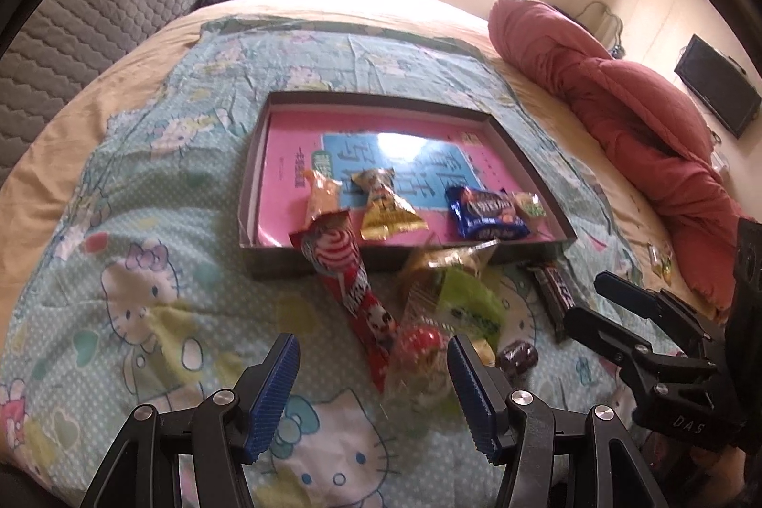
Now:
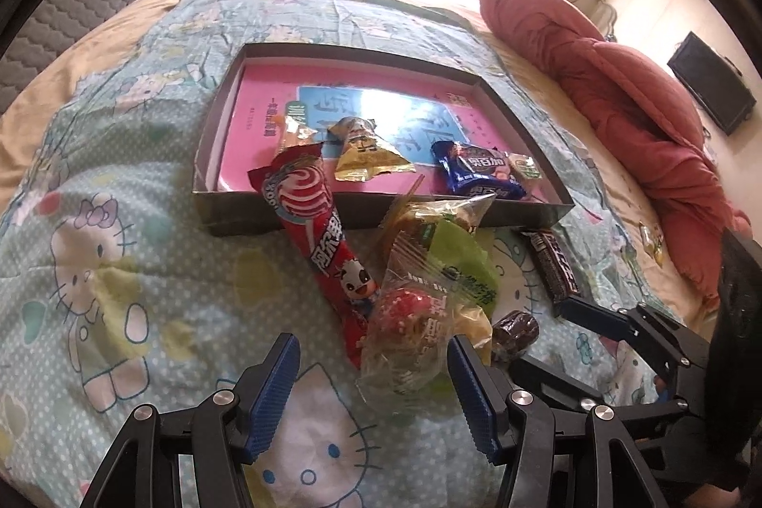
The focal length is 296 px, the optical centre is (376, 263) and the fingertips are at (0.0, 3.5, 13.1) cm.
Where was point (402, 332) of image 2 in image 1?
[417, 363]
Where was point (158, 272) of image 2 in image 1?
[211, 312]
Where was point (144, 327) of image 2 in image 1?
[198, 357]
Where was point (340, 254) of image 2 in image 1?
[366, 301]
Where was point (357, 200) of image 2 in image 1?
[380, 252]
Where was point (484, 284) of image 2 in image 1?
[489, 318]
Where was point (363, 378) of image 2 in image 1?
[385, 400]
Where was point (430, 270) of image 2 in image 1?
[440, 312]
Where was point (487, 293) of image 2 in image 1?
[492, 326]
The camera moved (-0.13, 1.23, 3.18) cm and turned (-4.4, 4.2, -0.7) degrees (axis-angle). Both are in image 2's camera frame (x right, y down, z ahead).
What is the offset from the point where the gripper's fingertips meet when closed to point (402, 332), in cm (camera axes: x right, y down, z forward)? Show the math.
In image 1: (417, 363)
Lens distortion: small
With the camera's turn undone = (417, 363) rotated by (4.4, -4.2, 0.7) degrees = (393, 338)
Disparity in x = 393 − 402 = -9 px, too small to triangulate
Estimated depth ≈ 12.0 cm
Right of the camera = (x − centre x) × depth / focal length = (402 − 376) × 12.0 / 296 = 1.1 cm
Down from the camera = (y − centre y) × depth / focal length = (332 − 263) × 12.0 / 296 = 2.8 cm
Offset = (right, down, depth) − fingertips = (1.1, 2.8, 12.0) − (0.0, 3.5, 13.1) = (1.1, -0.7, -1.1) cm
Between the fingers? yes
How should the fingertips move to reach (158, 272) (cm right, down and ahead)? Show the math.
In image 1: (211, 312)
Lens distortion: too large to triangulate
Estimated depth ≈ 12.4 cm
Right of the camera ≈ -11.4 cm
Down from the camera ≈ 0.5 cm
Offset = (right, down, depth) − fingertips = (-11.4, 0.5, 12.4) − (0.0, 3.5, 13.1) = (-11.4, -3.0, -0.7) cm
Between the fingers? no
